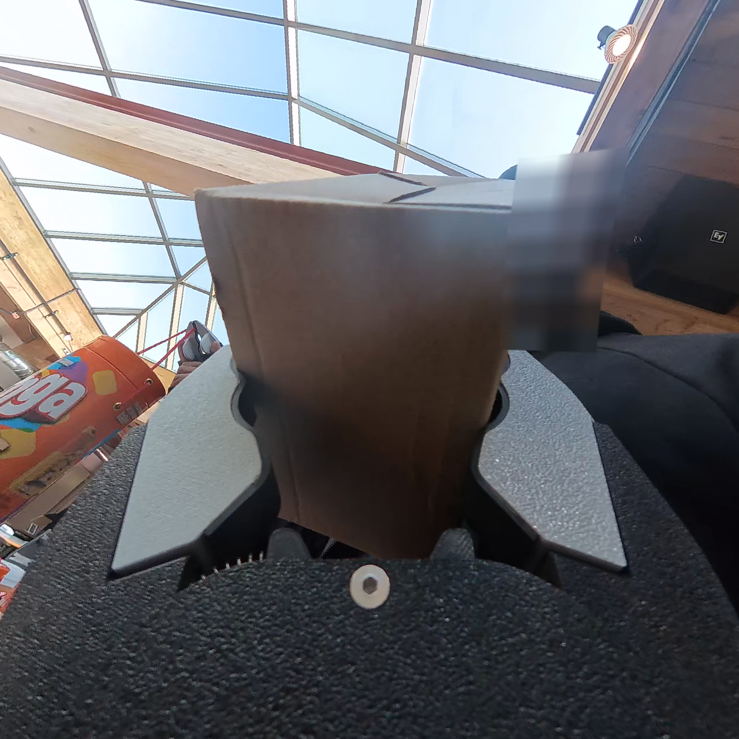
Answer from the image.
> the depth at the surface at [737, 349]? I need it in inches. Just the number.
9.1
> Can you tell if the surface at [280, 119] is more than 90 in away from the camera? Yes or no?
yes
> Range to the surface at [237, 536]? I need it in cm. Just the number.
6.8
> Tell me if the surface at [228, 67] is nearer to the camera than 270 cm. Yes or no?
no
